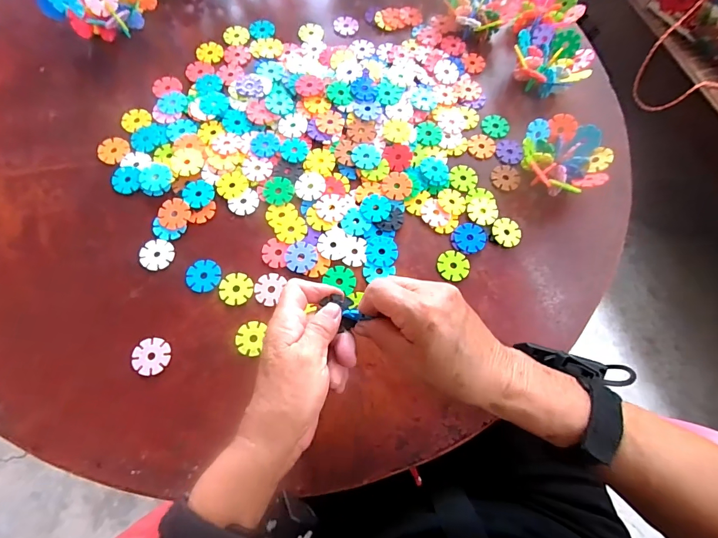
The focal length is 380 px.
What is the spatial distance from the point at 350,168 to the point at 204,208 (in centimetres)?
15.7

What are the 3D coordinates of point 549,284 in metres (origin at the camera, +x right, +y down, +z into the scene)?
(0.191, 0.016, 0.378)

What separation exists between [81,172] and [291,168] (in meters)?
0.21

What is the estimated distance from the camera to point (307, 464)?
31.2 cm

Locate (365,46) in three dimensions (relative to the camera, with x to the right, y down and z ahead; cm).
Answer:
(0.8, -27.6, 46.8)

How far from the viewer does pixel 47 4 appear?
1.278 feet

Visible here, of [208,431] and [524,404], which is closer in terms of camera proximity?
[524,404]

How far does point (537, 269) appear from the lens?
385 millimetres

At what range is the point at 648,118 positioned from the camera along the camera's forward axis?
89.8 cm

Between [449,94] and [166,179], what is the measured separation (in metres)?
0.33

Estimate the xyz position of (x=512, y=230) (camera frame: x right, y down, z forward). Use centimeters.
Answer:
(16.0, -4.0, 39.4)

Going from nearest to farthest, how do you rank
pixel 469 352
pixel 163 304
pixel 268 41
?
pixel 469 352, pixel 163 304, pixel 268 41

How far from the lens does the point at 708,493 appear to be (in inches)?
8.86

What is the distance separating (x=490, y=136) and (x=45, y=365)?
49.7 cm

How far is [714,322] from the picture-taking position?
94.8 centimetres

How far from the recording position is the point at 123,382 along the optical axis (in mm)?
325

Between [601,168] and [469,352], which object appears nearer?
[469,352]

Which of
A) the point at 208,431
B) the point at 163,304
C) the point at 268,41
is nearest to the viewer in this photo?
the point at 208,431

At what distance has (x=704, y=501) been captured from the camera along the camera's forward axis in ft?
0.74

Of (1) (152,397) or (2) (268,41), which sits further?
(2) (268,41)

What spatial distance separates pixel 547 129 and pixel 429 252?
185mm

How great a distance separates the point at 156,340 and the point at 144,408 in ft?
0.19

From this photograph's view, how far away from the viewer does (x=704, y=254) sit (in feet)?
3.00
